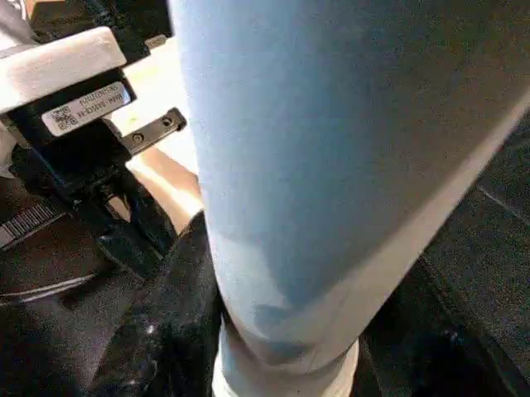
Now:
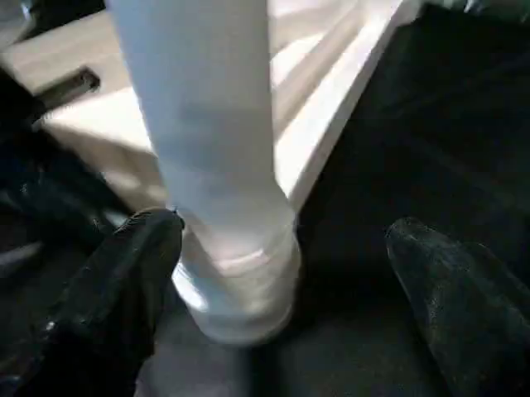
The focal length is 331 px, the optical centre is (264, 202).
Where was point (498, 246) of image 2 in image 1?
out of view
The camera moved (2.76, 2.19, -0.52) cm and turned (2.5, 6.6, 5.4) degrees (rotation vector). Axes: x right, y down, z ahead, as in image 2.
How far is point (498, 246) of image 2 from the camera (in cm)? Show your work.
Same point in image 1: out of view, so can't triangulate
Depth: about 16.4 cm
